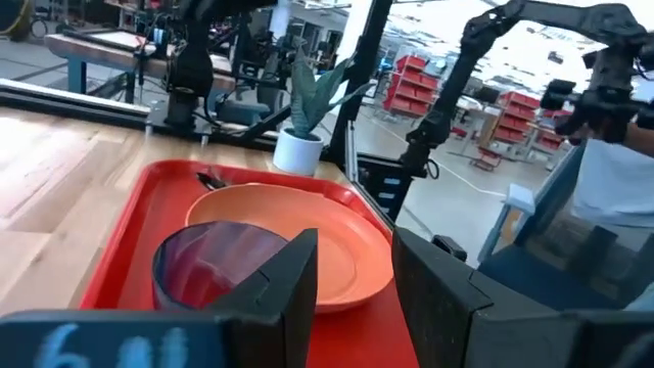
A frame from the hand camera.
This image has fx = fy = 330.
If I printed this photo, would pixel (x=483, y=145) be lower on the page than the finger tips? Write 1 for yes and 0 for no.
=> 0
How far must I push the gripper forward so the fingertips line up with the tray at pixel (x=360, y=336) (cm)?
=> About 16 centimeters
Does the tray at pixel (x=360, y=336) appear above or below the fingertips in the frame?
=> Below
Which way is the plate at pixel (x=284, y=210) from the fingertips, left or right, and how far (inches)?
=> Left: 3 inches
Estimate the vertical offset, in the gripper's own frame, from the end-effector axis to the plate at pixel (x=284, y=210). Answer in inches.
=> Down: 6 inches
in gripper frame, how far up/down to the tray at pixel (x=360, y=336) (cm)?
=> Down: 19 centimeters
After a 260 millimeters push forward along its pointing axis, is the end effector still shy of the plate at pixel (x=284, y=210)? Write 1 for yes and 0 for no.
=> 1
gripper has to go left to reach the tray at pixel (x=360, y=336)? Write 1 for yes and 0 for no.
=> 0
